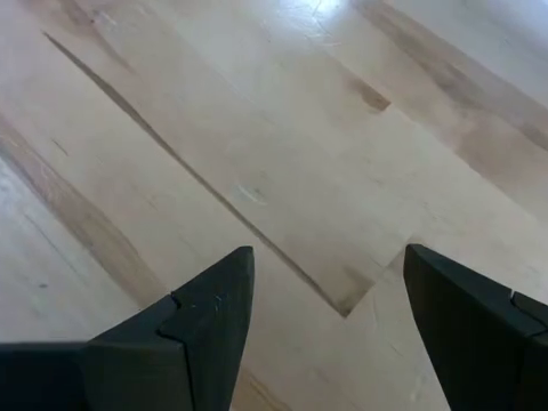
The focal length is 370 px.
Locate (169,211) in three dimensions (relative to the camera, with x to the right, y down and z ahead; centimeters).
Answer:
(-3.8, 0.2, 14.0)

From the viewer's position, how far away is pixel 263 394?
0.388 ft

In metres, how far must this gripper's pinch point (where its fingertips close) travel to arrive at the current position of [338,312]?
0.03

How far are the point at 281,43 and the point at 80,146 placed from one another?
9.9 centimetres

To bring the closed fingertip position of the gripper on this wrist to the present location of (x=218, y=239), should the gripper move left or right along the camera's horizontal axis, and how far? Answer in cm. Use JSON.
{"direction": "left", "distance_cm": 3.9}

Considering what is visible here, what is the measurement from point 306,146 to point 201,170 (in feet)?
0.14

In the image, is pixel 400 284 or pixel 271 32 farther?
pixel 271 32

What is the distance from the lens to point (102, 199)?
0.14 metres

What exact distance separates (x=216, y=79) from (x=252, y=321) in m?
0.10

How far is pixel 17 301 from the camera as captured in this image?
0.409ft

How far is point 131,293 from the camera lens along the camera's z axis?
128 mm

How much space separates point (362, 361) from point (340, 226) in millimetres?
48

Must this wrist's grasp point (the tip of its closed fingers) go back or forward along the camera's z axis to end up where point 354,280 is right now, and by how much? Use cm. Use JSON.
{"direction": "forward", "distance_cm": 2.6}

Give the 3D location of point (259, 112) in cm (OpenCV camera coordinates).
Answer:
(-0.6, -4.0, 16.0)

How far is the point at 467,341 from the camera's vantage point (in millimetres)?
73

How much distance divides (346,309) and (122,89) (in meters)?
0.13

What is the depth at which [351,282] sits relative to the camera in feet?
0.44

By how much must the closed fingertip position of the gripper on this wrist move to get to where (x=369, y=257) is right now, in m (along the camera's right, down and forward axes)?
(0.017, 0.002, 0.030)

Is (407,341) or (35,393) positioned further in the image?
(407,341)

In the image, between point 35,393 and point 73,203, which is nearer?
point 35,393

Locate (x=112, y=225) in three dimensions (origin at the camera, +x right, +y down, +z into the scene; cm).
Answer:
(-5.7, 0.7, 13.6)

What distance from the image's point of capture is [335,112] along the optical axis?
16.3cm

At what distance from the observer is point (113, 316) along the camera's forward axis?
125 mm

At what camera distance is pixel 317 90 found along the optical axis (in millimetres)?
167

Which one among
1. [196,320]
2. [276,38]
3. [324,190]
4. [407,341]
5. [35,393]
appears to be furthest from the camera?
[276,38]

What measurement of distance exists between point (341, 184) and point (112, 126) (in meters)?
0.09

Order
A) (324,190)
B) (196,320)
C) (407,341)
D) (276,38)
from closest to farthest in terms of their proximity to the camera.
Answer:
(196,320), (407,341), (324,190), (276,38)
